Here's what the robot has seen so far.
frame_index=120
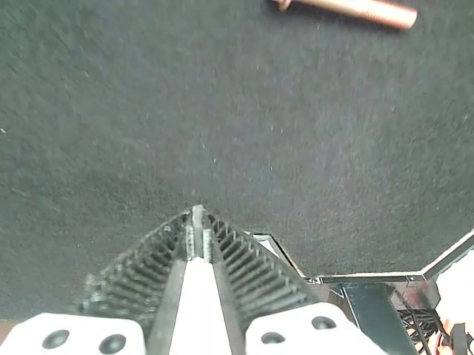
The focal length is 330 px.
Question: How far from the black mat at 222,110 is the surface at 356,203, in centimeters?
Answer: 10.9 centimeters

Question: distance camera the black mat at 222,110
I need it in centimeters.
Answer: 19.3 centimeters

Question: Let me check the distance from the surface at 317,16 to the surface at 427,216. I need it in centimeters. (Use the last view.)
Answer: 15.2 centimeters

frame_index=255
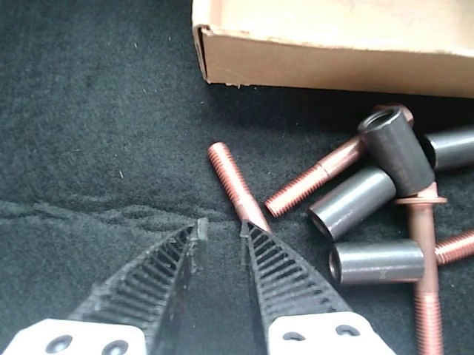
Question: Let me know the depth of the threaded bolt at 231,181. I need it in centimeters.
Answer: 14.2 centimeters

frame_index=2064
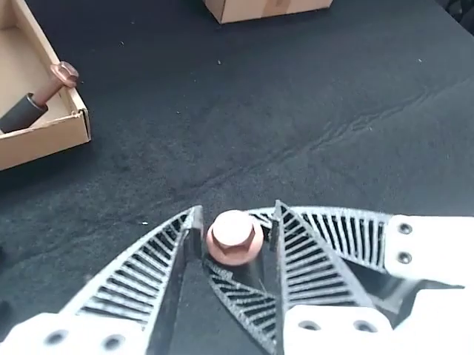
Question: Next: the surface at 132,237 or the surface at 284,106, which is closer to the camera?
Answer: The surface at 132,237

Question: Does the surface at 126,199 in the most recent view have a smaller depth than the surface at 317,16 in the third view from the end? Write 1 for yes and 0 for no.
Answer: 0

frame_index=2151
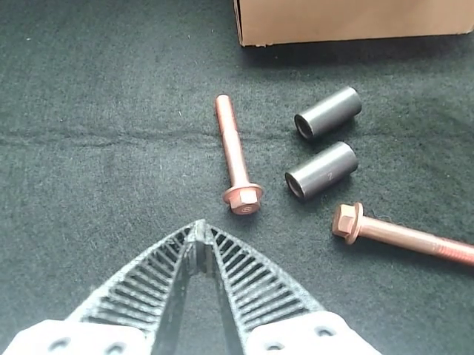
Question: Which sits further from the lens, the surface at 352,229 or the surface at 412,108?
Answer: The surface at 412,108

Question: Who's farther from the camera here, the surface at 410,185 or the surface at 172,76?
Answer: The surface at 172,76

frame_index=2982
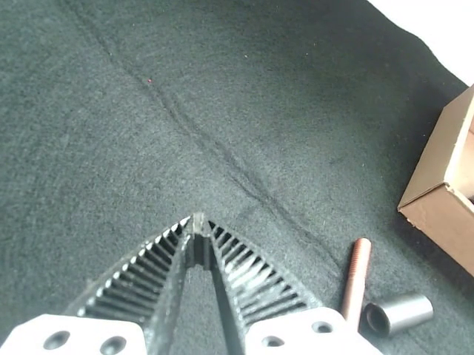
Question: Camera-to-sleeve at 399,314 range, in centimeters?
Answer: 16.9 centimeters

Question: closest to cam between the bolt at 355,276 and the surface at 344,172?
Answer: The bolt at 355,276

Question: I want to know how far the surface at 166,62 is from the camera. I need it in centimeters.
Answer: 20.7 centimeters

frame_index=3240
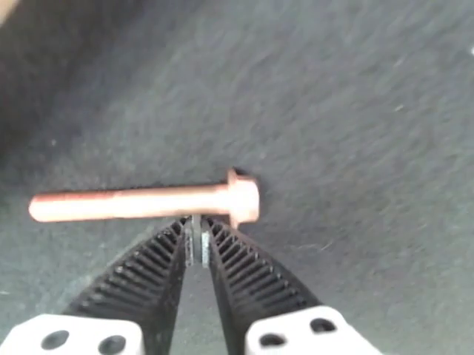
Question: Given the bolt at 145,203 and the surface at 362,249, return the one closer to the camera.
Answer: The bolt at 145,203

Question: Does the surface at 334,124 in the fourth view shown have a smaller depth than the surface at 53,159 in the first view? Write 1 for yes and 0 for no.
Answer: 1

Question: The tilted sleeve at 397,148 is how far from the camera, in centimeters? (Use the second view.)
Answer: 13.0 centimeters

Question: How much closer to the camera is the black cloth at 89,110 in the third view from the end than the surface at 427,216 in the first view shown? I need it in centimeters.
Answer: 3.1 centimeters

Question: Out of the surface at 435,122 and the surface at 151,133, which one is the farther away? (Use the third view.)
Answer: The surface at 435,122

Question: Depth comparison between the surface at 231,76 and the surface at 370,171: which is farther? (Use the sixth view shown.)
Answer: The surface at 370,171

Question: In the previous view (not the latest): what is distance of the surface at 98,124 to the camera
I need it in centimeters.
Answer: 17.0 centimeters

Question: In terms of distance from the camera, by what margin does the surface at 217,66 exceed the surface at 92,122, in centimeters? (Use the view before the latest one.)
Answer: 5.2 centimeters

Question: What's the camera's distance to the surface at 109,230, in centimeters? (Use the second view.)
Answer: 14.3 centimeters

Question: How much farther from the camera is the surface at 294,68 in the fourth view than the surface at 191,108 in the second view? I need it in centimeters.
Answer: 4.0 centimeters

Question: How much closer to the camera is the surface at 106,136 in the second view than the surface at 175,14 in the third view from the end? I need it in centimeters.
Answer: 6.8 centimeters

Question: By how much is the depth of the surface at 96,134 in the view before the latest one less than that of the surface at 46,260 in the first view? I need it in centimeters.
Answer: 8.2 centimeters

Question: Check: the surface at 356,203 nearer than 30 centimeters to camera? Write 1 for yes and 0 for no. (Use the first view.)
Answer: 1

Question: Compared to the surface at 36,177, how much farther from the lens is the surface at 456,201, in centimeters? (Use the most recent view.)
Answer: 2.4 centimeters

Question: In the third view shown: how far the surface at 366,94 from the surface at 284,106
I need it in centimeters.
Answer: 8.6 centimeters

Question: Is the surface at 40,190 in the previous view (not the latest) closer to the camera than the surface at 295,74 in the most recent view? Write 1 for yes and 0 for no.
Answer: 0

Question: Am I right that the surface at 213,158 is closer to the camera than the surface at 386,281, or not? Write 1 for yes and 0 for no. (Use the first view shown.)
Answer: 1

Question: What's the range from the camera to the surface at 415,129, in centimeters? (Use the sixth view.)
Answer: 11.9 centimeters

